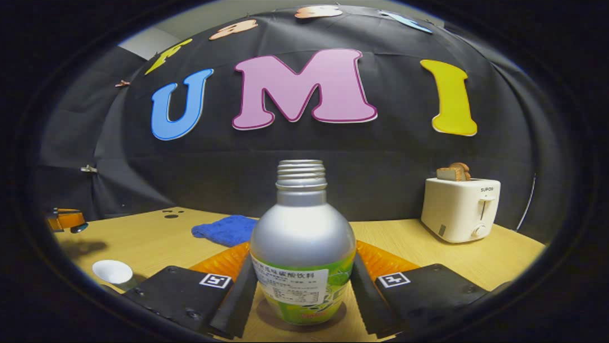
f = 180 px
From the camera, how far is the spot at pixel x=243, y=241? Reply in plain English.
The depth is 32.1 cm.
From the camera, how far is the spot at pixel x=331, y=204? Reply in plain English.
The depth is 48.0 cm.
From the camera, how far is the spot at pixel x=392, y=190? Reply in plain English.
The depth is 43.7 cm.
From the camera, how far is the spot at pixel x=245, y=273? Reply in plain English.
The depth is 8.2 cm.
